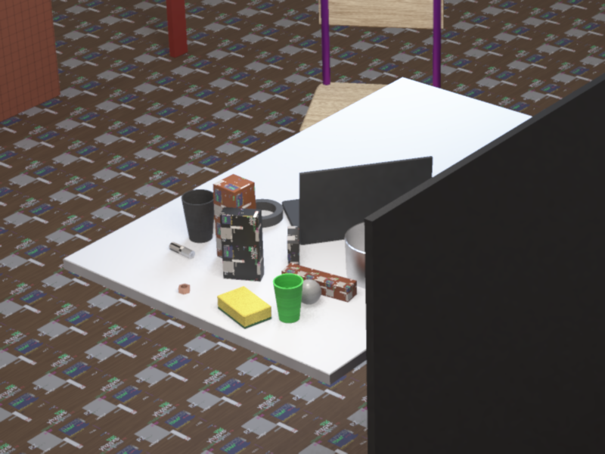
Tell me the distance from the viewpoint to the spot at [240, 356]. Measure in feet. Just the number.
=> 18.1
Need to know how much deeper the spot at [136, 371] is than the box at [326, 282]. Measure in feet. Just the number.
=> 4.6
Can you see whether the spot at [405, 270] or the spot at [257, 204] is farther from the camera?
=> spot at [257, 204]
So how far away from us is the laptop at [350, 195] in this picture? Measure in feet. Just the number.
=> 14.0
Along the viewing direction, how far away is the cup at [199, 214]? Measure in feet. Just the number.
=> 14.1
